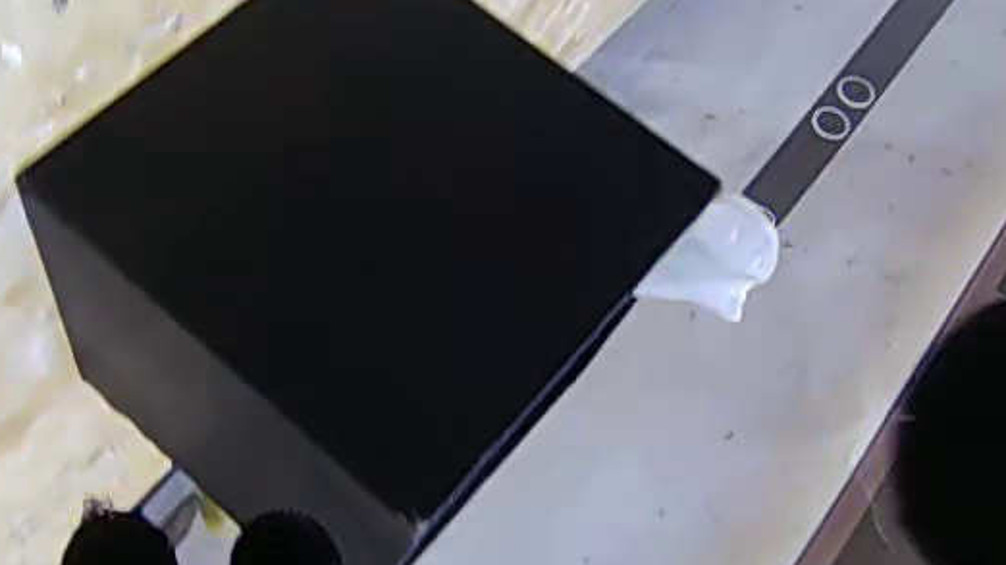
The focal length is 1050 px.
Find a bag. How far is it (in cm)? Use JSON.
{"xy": [719, 255], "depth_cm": 31.5}
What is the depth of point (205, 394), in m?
0.30
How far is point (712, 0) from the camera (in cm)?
88.7
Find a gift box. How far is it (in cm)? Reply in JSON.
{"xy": [357, 220], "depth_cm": 29.0}
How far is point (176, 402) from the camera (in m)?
0.33
